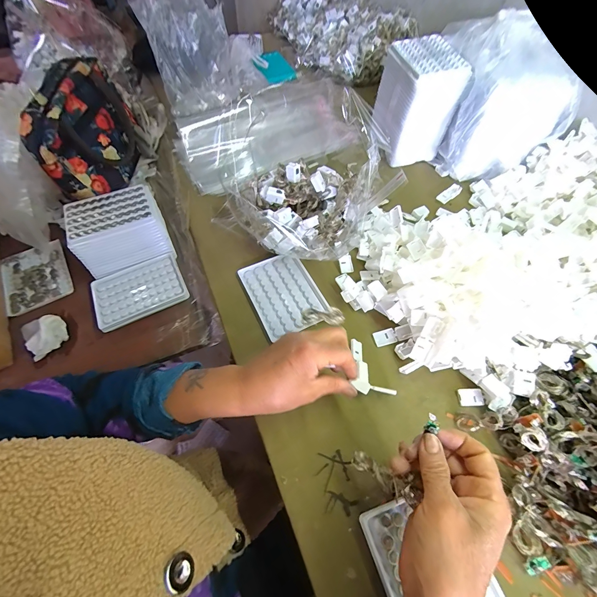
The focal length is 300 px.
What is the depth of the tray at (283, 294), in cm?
42.6
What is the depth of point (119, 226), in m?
0.437
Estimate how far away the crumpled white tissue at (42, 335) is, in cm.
42.7
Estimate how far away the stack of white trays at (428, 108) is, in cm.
54.9
